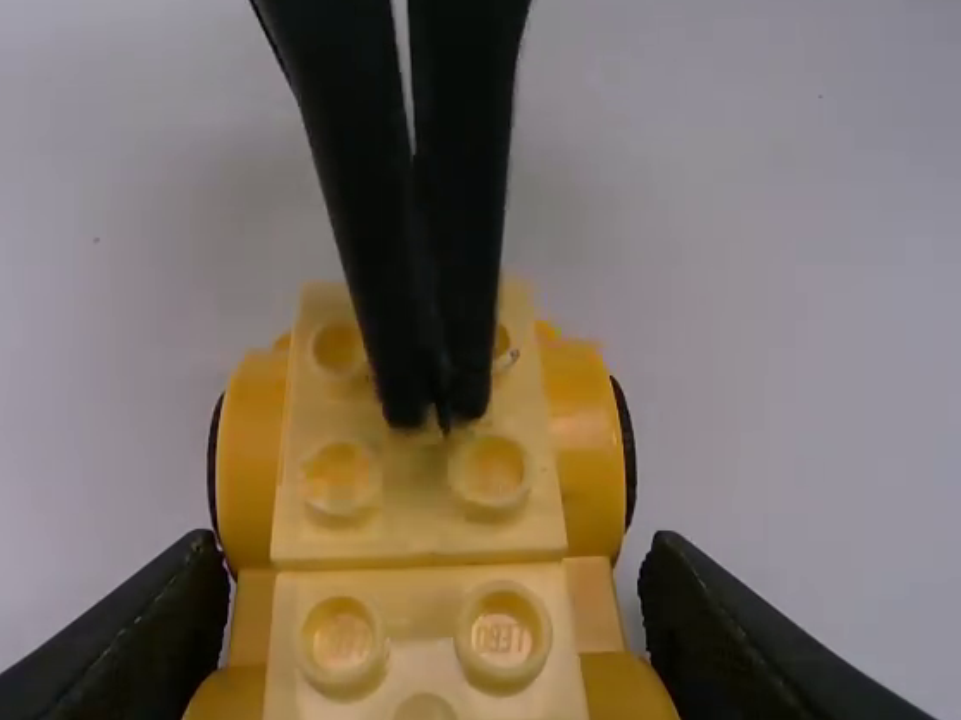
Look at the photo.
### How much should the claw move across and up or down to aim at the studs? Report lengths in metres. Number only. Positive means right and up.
[0.007, 0.023]

